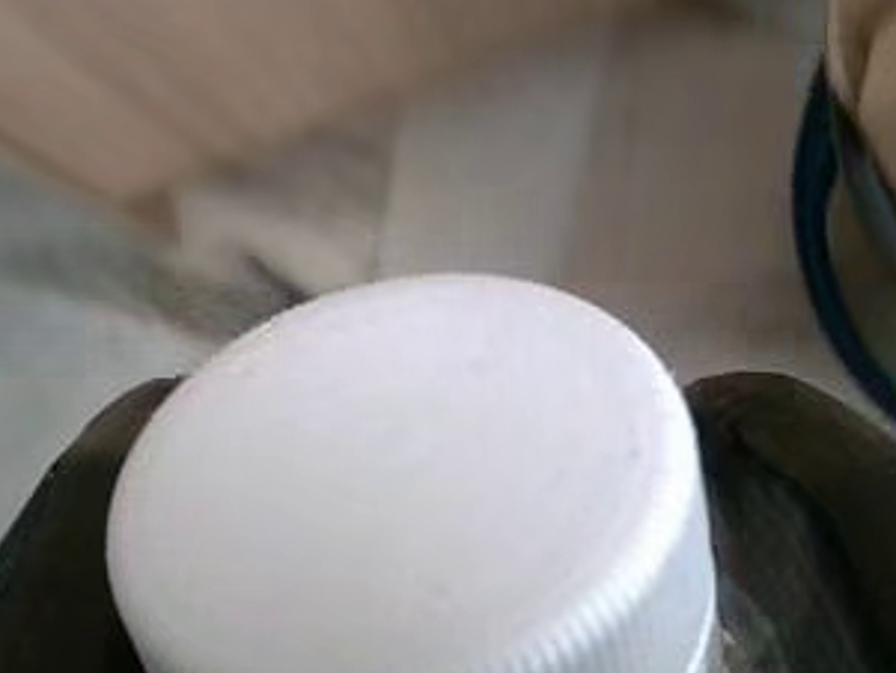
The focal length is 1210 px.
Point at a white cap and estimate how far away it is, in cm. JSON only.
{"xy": [409, 537], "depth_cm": 6.3}
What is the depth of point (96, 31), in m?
0.536
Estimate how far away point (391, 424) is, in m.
0.069
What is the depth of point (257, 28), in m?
0.576
